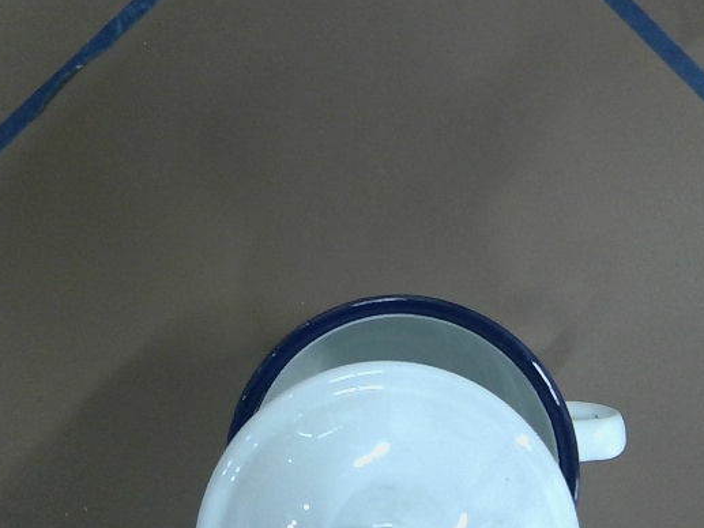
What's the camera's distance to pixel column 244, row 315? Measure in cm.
About 30.1 centimetres from the camera.

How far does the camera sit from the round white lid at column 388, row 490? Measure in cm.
The round white lid at column 388, row 490 sits about 15.5 centimetres away.

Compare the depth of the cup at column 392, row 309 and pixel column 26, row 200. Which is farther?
Pixel column 26, row 200 is further away.

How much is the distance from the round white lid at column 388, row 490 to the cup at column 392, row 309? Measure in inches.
They're about 2.8 inches apart.

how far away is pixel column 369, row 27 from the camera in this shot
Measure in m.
0.305 metres from the camera.

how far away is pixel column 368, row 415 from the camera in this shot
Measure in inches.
About 6.3 inches from the camera.

